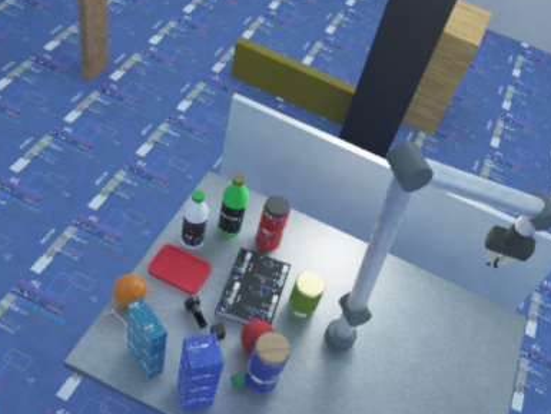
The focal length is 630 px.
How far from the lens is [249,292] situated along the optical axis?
1521 millimetres

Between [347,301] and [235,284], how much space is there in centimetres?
29.2

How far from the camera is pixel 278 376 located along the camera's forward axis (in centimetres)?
133.2

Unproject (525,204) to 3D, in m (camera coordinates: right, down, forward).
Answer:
(0.474, -0.005, 1.184)

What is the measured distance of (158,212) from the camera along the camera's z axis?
2.593m

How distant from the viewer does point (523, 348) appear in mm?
2490

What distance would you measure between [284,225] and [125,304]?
0.436m

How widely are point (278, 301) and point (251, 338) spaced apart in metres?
0.156

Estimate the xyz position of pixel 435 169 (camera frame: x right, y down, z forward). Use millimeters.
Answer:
(269, -62, 1056)

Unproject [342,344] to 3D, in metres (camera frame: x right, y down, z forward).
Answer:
(0.160, 0.326, 1.465)

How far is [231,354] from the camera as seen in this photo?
4.689 feet

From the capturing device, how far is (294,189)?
1.888 meters

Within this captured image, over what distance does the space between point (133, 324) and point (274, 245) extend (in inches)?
18.72

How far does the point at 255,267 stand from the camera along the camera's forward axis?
1.576m

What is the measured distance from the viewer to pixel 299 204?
1.918 meters

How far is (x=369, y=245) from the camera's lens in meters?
1.213

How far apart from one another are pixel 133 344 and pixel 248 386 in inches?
10.60
